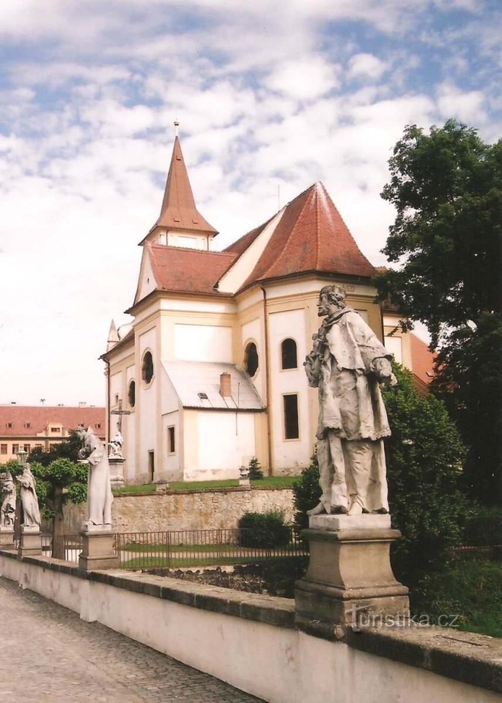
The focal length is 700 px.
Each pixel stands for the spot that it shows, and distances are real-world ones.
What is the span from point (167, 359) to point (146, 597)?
27.8 metres

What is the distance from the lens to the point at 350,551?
474 centimetres

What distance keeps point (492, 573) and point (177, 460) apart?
15.9 metres

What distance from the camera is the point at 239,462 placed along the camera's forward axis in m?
33.5

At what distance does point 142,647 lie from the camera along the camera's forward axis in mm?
8109

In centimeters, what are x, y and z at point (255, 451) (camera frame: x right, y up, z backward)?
(20, -485, -3378)

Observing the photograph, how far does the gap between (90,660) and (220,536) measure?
17163 millimetres

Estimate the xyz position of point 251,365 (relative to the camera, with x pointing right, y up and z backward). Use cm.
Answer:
(3, -74, -3603)

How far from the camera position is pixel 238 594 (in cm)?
664

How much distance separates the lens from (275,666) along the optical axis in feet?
17.9

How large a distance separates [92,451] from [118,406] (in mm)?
33493

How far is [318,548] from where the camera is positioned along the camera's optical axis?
496cm

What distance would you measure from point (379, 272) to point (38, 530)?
61.8 feet

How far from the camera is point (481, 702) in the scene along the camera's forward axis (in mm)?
3564

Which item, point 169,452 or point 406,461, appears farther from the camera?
point 169,452

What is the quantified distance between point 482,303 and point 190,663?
21625 mm

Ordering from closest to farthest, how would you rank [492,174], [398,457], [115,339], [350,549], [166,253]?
1. [350,549]
2. [398,457]
3. [492,174]
4. [166,253]
5. [115,339]

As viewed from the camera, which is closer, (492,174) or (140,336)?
(492,174)

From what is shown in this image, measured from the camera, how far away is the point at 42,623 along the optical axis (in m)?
10.3

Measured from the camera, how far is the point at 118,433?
3822 cm

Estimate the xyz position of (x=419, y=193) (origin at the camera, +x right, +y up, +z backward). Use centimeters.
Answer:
(671, 630, -2781)

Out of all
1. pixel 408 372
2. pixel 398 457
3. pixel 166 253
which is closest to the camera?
pixel 398 457

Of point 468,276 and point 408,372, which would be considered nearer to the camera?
point 468,276
